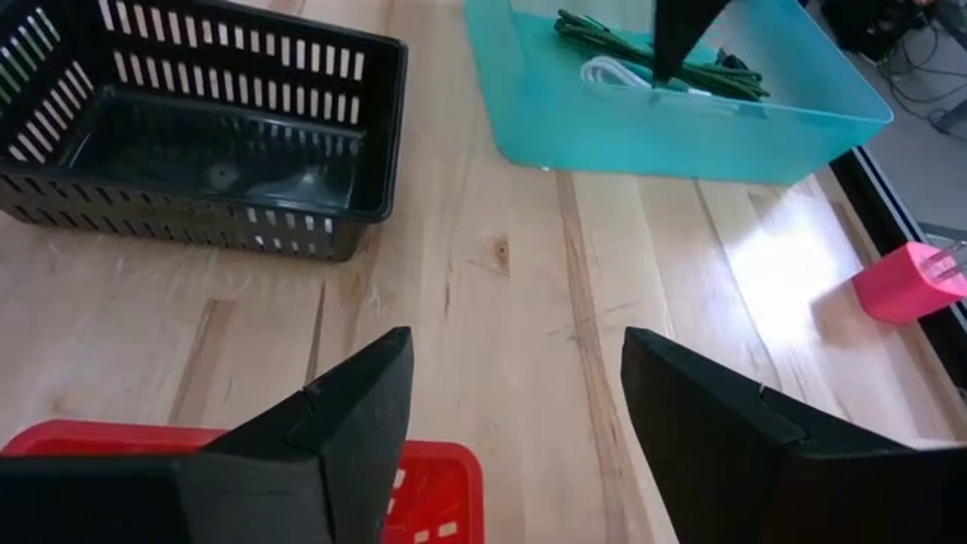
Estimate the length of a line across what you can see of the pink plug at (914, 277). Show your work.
Actual span ≈ 4.0 cm
Endpoints: (901, 247), (930, 311)
Span in pixels = √((930 − 901)² + (311 − 247)²) = 70 px
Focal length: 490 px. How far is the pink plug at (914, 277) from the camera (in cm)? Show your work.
Depth = focal length × actual span / span in pixels = 490 × 4.0 / 70 = 28.0 cm
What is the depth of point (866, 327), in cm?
29.5
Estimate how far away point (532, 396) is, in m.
0.215
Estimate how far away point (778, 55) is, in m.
0.378
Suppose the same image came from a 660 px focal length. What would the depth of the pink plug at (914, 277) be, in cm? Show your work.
Depth = focal length × actual span / span in pixels = 660 × 4.0 / 70 = 37.7 cm
